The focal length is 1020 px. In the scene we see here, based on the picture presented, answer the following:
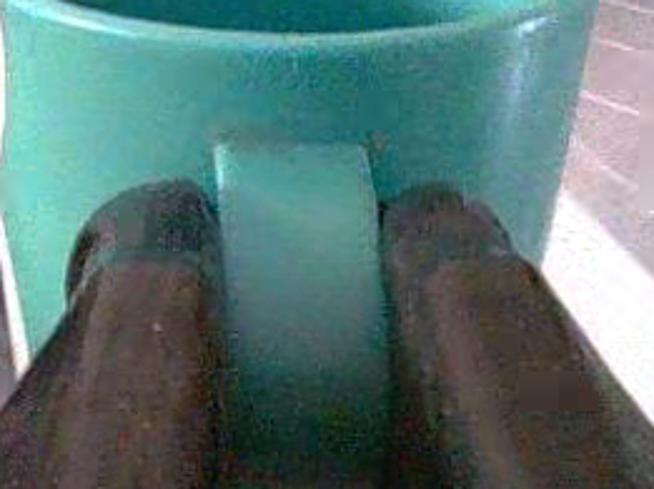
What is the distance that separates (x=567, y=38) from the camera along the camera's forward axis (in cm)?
11.5

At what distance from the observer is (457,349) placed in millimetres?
71

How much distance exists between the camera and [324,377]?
8.1 centimetres

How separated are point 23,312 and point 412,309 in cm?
7.1

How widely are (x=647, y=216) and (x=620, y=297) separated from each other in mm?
49

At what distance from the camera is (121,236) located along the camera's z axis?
0.084 m

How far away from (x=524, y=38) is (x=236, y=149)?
32 mm

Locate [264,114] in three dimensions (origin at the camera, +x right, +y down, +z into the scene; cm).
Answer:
(-0.6, -1.2, 9.6)

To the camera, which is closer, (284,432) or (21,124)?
(284,432)

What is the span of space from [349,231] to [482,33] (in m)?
0.026

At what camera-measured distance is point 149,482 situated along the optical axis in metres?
0.060

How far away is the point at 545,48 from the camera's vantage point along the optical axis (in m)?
0.110

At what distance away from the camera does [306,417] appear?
0.081m

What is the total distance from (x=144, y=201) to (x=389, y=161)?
1.01 inches

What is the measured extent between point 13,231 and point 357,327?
0.060 m

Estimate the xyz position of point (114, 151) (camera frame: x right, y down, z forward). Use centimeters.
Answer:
(-2.2, -0.9, 10.2)

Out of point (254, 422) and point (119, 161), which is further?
point (119, 161)

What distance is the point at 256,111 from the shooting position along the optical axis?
0.095m

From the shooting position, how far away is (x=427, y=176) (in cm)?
10.6

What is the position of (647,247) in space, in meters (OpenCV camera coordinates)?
(0.105, 0.000, 0.354)
